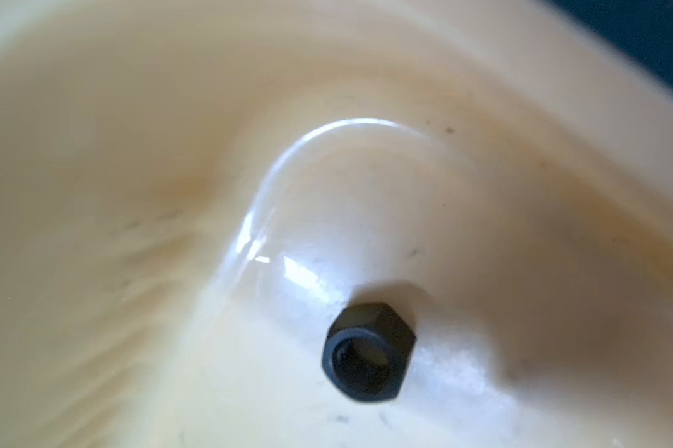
[INFO] width across the black nut at pixel <371, 338> (centimeters): 2.0
[INFO] camera range to the black nut at pixel <371, 338> (centimeters): 9.7
